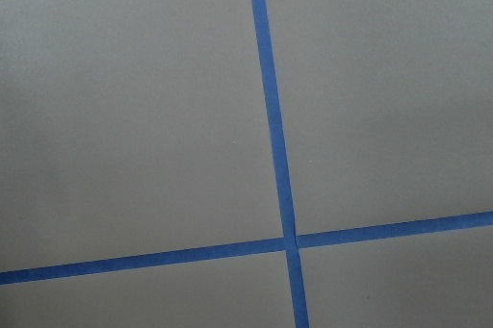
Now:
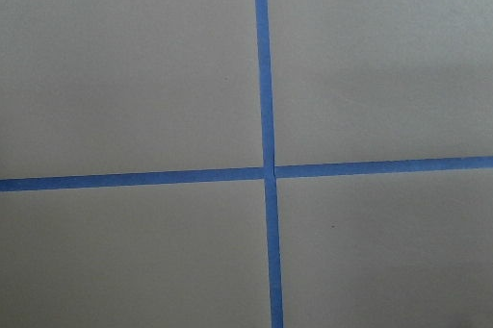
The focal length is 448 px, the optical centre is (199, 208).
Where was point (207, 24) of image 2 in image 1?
[207, 85]
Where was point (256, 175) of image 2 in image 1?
[277, 247]
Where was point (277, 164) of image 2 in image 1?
[299, 232]
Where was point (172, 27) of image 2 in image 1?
[170, 93]
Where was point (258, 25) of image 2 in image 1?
[264, 80]
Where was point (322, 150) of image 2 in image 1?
[348, 213]
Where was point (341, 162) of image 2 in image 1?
[372, 224]
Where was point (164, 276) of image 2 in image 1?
out of view
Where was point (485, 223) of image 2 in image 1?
out of view
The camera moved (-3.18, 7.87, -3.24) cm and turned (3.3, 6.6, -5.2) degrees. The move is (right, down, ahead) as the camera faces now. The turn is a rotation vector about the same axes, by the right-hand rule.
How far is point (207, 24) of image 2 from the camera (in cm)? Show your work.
Match in image 1: (207, 85)
Lens distortion: small
With the camera's turn undone = (207, 85) rotated by (-3.3, -6.6, 5.2) degrees = (165, 111)
Disparity in y = 111 − 24 = 87 px
Pixels from centre = 111 − 208 = -97 px
Depth = (focal length × move down − pixels from centre × move ahead) / disparity = (448 × 7.87 − (-97) × (-3.24)) / 87 = (3525.76 − 314.28) / 87 = 3211.48 / 87 = 36.9 cm
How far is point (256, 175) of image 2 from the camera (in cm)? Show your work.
Match in image 1: (277, 247)
Lens distortion: small
With the camera's turn undone = (277, 247) rotated by (-3.3, -6.6, 5.2) degrees = (220, 277)
Disparity in y = 277 − 175 = 102 px
Pixels from centre = 277 − 208 = 69 px
Depth = (focal length × move down − pixels from centre × move ahead) / disparity = (448 × 7.87 − 69 × (-3.24)) / 102 = (3525.76 − (-223.56)) / 102 = 3749.32 / 102 = 36.8 cm
